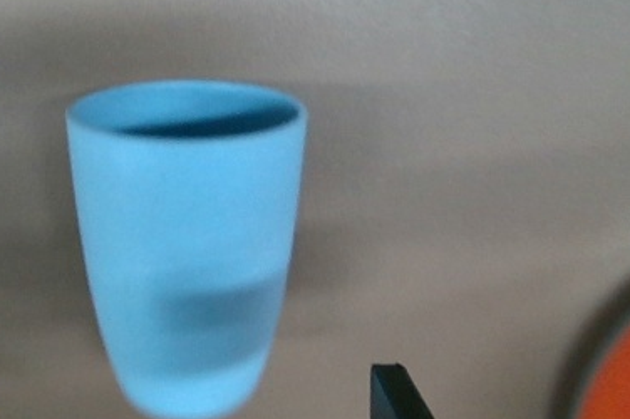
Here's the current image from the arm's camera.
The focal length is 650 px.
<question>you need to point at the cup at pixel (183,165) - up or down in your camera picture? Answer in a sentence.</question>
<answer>I'd say up.</answer>
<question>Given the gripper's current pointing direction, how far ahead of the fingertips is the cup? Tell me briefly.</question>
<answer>0.028 m more.</answer>
